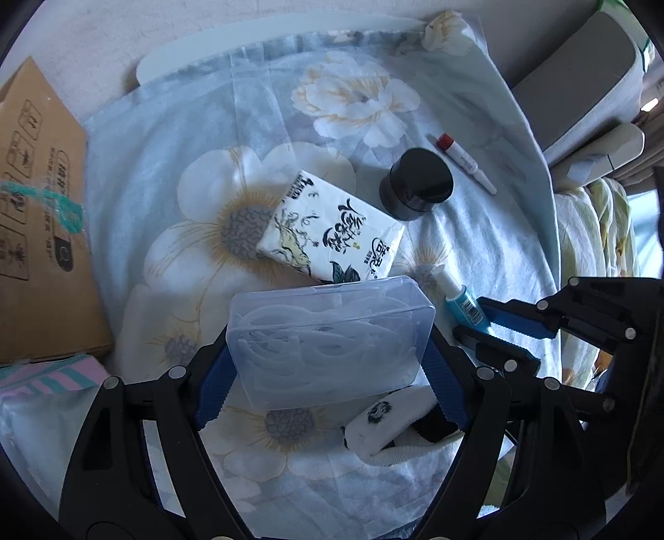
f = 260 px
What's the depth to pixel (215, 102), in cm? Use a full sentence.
Pixel (215, 102) is at a depth of 15.0 centimeters.
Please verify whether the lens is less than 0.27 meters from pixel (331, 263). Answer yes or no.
yes
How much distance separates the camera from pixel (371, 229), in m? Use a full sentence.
Pixel (371, 229) is at a depth of 0.147 meters.
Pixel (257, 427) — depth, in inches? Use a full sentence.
Looking through the camera, pixel (257, 427) is about 4.8 inches away.
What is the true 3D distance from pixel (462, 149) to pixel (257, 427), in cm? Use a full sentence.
The real-world distance between pixel (462, 149) and pixel (257, 427) is approximately 25.4 centimeters.
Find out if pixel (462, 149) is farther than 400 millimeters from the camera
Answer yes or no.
no
